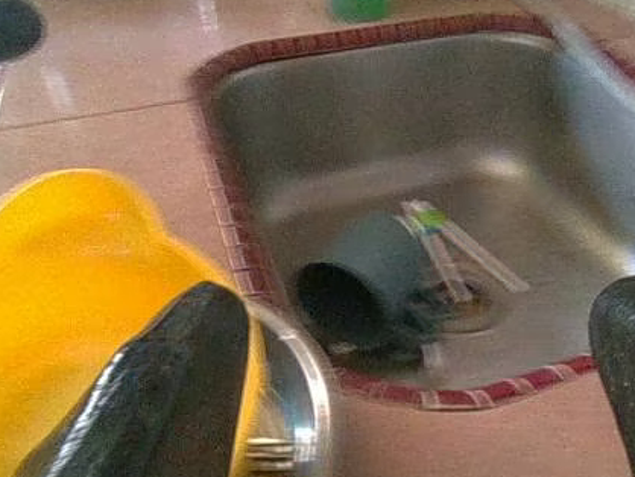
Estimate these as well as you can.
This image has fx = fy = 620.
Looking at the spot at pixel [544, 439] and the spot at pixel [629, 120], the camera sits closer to the spot at pixel [544, 439].
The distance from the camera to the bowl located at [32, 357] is 20.8 cm.
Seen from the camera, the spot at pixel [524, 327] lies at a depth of 47.0 cm.
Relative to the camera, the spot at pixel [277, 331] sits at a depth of 21.9 cm.
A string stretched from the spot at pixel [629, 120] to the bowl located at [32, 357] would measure 43.3 cm.
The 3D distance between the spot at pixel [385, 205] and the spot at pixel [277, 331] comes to 39.5 cm.
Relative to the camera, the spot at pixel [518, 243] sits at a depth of 54.4 cm.
